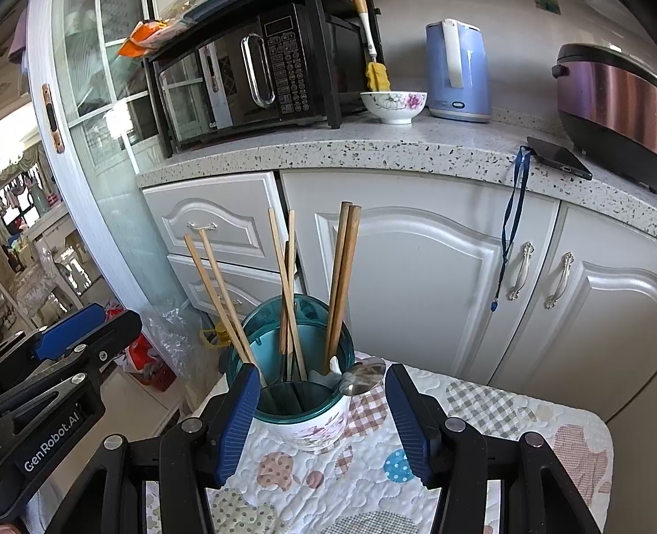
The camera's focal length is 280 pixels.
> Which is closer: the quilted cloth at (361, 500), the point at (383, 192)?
the quilted cloth at (361, 500)
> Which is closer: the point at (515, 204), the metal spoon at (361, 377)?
the metal spoon at (361, 377)
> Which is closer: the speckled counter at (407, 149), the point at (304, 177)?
the speckled counter at (407, 149)
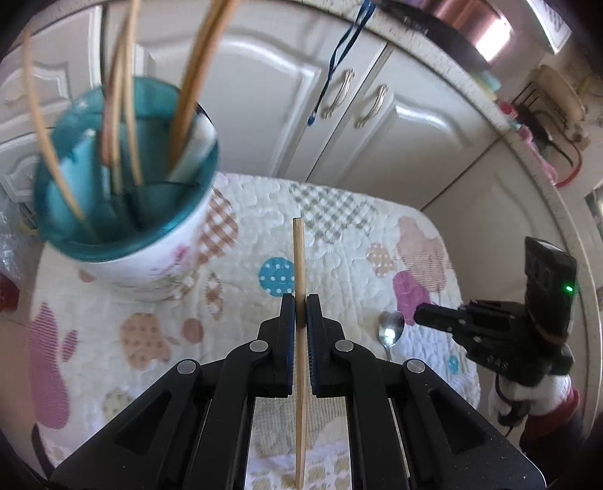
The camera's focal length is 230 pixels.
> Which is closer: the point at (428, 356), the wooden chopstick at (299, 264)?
the wooden chopstick at (299, 264)
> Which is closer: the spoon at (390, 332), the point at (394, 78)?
the spoon at (390, 332)
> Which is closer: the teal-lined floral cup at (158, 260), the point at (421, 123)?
the teal-lined floral cup at (158, 260)
